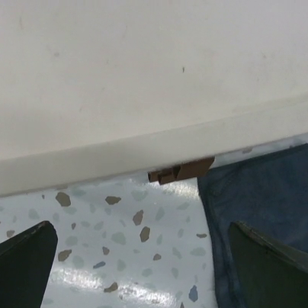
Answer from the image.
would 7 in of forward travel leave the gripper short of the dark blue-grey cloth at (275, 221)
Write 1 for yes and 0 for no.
0

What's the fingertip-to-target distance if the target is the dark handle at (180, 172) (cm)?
It's 5.4 cm.

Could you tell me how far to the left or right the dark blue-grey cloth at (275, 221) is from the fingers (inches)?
Best guess: 6.7 in to the right.

